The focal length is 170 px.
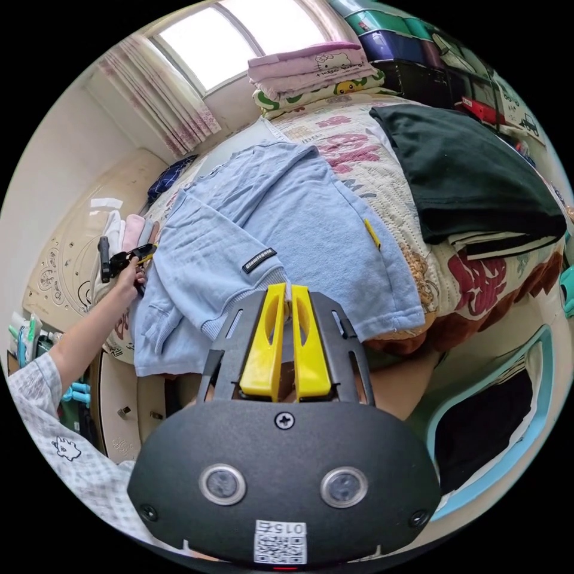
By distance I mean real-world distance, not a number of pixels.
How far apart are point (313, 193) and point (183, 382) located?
1.04 m

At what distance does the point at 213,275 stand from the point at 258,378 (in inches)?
8.27

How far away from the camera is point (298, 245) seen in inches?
8.37

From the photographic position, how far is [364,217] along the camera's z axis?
198mm

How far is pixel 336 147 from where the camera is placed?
0.33 meters

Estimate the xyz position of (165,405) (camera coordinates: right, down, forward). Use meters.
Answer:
(-0.655, 0.609, 0.630)

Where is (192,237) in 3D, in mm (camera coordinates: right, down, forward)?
(-216, -120, 336)

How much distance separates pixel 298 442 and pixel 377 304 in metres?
0.17

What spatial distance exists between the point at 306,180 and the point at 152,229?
2.384 ft

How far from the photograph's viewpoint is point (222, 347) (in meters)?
0.07

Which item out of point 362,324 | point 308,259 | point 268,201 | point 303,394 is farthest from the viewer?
point 268,201

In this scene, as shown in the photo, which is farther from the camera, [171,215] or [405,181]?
[171,215]

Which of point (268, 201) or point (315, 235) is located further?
point (268, 201)

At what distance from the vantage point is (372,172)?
0.818ft

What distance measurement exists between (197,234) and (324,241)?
287mm

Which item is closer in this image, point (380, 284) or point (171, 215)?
point (380, 284)

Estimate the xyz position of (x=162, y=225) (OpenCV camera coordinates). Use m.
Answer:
(-0.589, -0.307, 0.625)

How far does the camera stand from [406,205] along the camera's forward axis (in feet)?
0.63

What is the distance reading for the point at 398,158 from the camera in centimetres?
20.7

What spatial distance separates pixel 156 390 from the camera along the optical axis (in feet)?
2.04

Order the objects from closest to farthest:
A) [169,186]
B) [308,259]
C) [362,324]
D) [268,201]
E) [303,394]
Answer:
1. [303,394]
2. [362,324]
3. [308,259]
4. [268,201]
5. [169,186]

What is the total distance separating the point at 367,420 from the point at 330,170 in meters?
0.38

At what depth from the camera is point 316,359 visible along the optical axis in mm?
69
